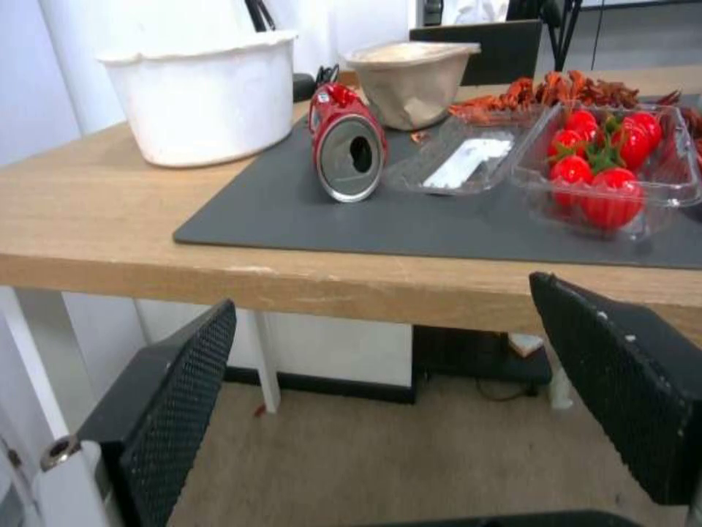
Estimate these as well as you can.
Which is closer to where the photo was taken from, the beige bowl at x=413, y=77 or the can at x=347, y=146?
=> Pretty sure it's the can.
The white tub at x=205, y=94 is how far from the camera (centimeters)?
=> Approximately 36.1 centimeters.
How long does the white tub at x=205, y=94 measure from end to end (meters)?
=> Estimated 0.188 meters.
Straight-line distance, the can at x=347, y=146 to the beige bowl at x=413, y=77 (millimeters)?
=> I get 162 millimeters.
